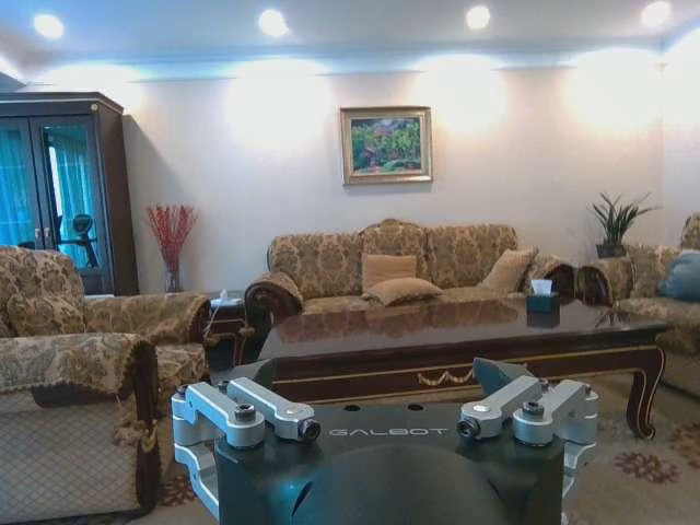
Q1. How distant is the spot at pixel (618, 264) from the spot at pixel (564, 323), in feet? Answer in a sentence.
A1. The spot at pixel (564, 323) and the spot at pixel (618, 264) are 3.9 ft apart.

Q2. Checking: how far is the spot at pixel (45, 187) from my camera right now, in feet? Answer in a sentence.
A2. The camera depth at the spot at pixel (45, 187) is 10.7 ft.

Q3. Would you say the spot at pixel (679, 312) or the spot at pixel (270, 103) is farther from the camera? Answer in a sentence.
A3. When the spot at pixel (679, 312) and the spot at pixel (270, 103) are compared by camera distance, the farther is the spot at pixel (270, 103).

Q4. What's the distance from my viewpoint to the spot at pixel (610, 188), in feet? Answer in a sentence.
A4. The spot at pixel (610, 188) appears at a camera distance of 13.6 ft.

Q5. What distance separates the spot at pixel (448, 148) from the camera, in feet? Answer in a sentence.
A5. The spot at pixel (448, 148) sits 13.0 ft from the camera.

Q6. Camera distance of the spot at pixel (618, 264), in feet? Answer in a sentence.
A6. The picture puts the spot at pixel (618, 264) at a depth of 9.1 ft.

